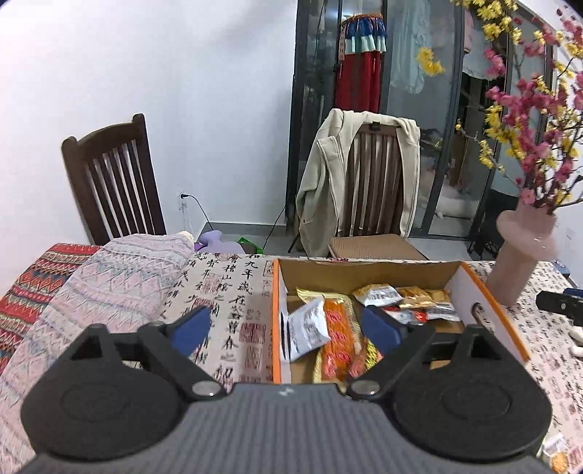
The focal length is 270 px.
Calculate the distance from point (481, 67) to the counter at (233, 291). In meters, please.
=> Approximately 2.965m.
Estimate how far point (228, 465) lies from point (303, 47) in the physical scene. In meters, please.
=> Approximately 1.725m.
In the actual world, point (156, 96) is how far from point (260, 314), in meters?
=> Approximately 1.002m.
